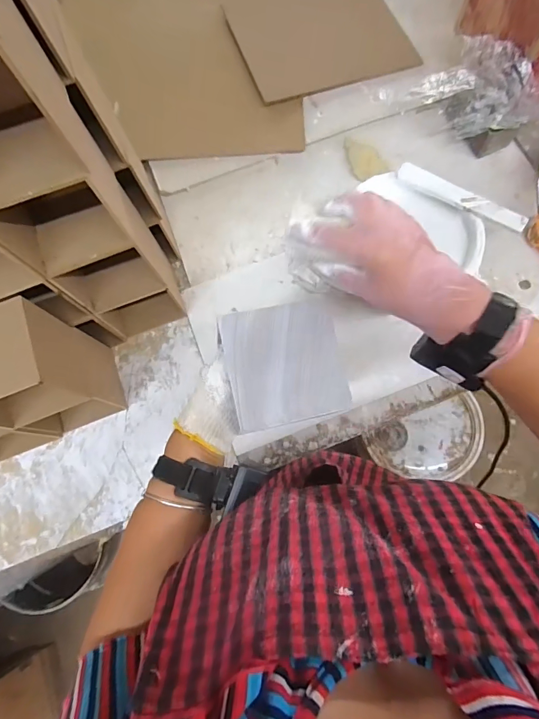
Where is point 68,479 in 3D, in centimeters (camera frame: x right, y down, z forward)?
(-31.2, 18.7, 61.5)

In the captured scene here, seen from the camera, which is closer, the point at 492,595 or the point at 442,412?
the point at 492,595

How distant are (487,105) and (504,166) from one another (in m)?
0.111

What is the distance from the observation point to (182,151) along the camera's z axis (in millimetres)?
811

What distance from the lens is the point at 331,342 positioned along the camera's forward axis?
371 mm

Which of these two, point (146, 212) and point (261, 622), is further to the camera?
point (146, 212)

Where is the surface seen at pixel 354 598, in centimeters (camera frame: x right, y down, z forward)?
(4.8, 13.3, 21.4)

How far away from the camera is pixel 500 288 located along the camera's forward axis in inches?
25.05

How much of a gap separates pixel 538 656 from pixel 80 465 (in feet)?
2.021

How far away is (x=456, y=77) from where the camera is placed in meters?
0.671

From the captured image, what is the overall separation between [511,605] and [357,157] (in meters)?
0.714

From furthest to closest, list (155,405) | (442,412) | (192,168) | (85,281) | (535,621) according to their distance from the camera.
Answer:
(442,412)
(192,168)
(155,405)
(85,281)
(535,621)

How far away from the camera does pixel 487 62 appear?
2.213 feet

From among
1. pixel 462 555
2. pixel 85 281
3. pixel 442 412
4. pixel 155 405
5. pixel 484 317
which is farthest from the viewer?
pixel 442 412

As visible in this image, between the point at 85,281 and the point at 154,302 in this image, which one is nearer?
the point at 85,281

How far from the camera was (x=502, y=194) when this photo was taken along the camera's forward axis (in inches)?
27.29

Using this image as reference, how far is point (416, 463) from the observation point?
0.949 m

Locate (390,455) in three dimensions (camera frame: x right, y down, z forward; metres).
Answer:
(0.302, 0.241, 0.961)

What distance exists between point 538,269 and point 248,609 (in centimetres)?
70.2

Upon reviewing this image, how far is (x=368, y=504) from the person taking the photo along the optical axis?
0.282 meters

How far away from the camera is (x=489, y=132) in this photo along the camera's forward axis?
66.4 centimetres

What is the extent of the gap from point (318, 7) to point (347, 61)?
16.0 centimetres

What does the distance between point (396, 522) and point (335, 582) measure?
2.33 inches
